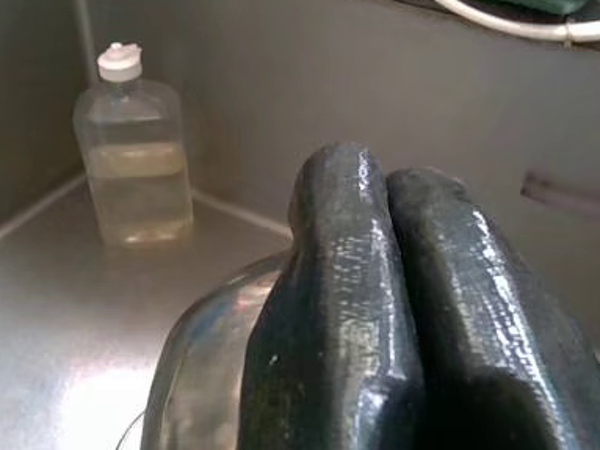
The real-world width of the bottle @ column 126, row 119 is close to seventy-seven millimetres.
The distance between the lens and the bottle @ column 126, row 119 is four hundred fifty-three millimetres.
